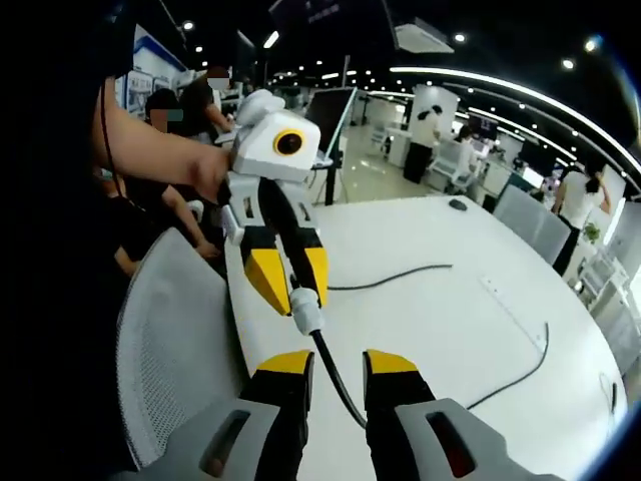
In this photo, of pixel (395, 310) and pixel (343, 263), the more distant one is pixel (343, 263).
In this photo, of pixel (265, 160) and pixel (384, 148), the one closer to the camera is pixel (265, 160).
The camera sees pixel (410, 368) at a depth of 7.9 centimeters.
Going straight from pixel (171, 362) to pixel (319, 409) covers 20.4 centimeters.
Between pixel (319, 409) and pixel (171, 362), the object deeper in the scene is pixel (319, 409).
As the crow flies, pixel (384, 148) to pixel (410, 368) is 466.6 centimeters.
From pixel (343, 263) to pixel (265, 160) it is 34.0 centimeters.
